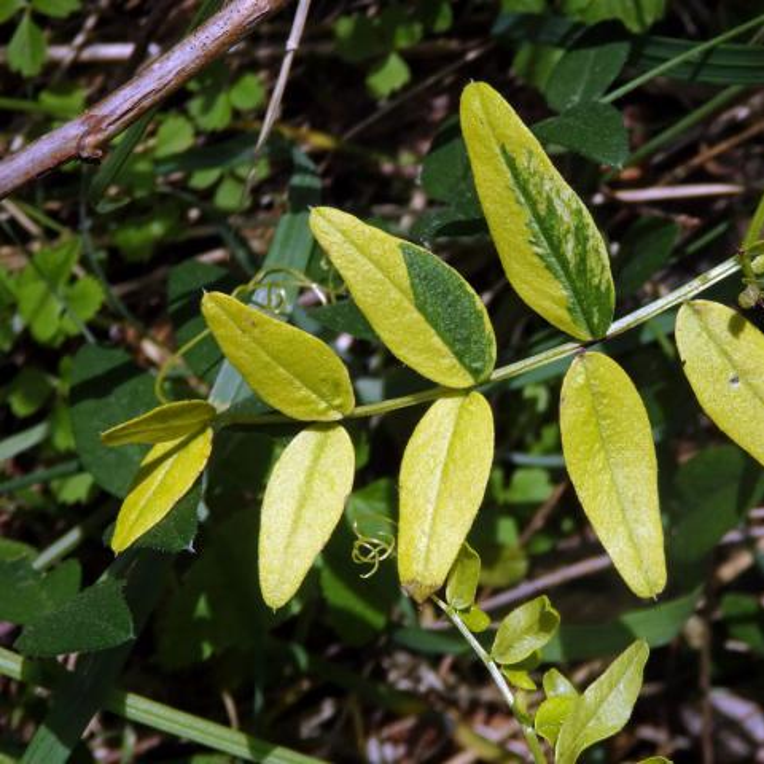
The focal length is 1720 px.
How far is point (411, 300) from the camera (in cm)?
14.1
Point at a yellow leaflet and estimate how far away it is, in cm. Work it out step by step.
Location: (537, 220)
Edge pixels: (467, 86), (597, 335)
Apparent span = √((597 − 467)² + (335 − 86)²) = 281 px
True span ≈ 2.3 cm
Distance from the camera = focal length × true span ÷ apparent span = 1720 × 2.3 ÷ 281 = 14.1 cm
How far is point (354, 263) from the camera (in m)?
0.14
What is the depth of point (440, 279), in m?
0.14
